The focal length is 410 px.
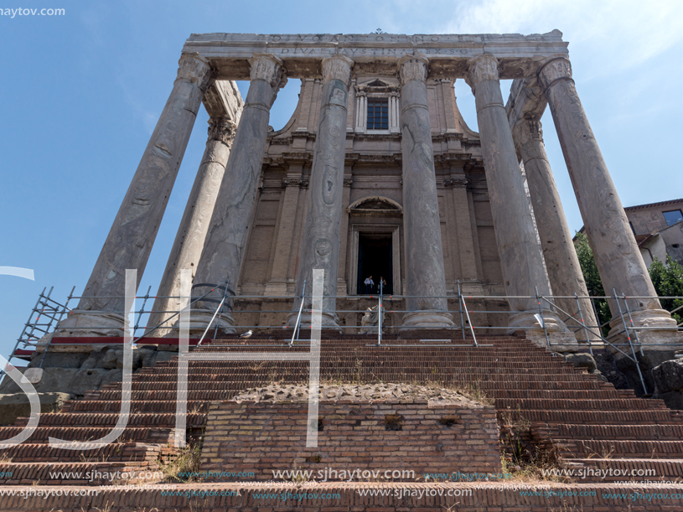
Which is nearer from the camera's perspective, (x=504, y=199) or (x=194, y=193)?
(x=504, y=199)

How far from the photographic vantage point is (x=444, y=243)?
1927 cm

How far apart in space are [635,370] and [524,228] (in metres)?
4.57

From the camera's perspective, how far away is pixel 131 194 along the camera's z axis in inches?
489

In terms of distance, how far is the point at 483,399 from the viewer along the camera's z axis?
227 inches

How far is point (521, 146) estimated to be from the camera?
1821 cm

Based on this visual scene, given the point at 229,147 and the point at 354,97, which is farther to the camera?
the point at 354,97

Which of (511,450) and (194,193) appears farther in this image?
(194,193)

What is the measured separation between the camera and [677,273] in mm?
21317

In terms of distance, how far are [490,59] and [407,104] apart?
3957mm

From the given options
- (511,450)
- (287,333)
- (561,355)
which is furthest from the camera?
(287,333)

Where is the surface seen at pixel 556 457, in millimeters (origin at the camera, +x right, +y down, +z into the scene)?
(2414, 2277, 4738)

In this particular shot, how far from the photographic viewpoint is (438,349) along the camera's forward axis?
8.55 m

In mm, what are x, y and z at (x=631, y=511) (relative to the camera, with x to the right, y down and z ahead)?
(2519, 2224, 3681)

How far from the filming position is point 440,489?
12.3ft

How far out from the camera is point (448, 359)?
7.97m

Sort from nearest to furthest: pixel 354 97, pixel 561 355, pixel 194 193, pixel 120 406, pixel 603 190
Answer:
1. pixel 120 406
2. pixel 561 355
3. pixel 603 190
4. pixel 194 193
5. pixel 354 97

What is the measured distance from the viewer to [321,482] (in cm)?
416

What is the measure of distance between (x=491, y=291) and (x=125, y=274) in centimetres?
1427

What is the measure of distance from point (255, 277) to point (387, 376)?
12574 mm

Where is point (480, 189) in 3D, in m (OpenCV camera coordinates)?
(6.94, -3.32, 20.90)

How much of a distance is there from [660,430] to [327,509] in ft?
15.3

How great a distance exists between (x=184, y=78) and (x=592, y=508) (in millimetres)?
16763
